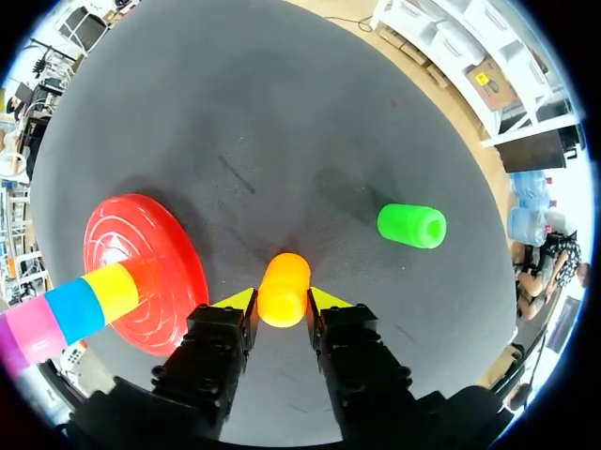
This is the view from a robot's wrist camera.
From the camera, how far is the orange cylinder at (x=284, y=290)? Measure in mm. 95
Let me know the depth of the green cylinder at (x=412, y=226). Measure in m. 0.096
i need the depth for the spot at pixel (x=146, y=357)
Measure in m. 0.165
